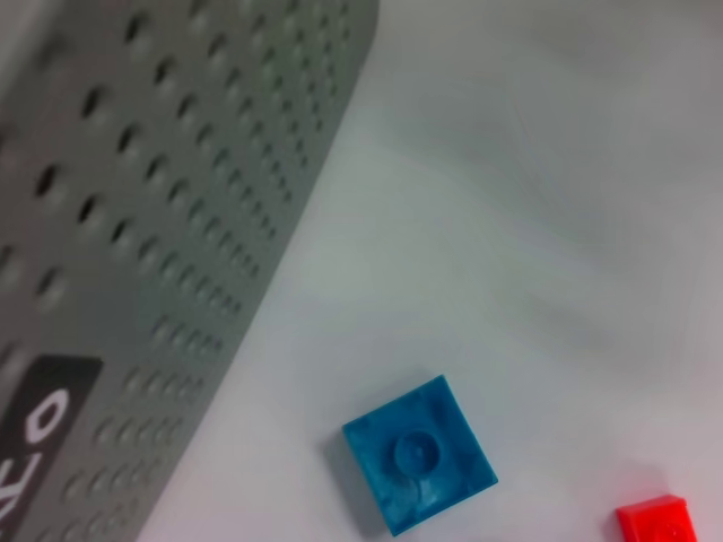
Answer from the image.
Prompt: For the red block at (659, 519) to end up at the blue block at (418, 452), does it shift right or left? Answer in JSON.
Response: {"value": "left"}

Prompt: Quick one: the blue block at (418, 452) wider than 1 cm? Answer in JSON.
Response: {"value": true}

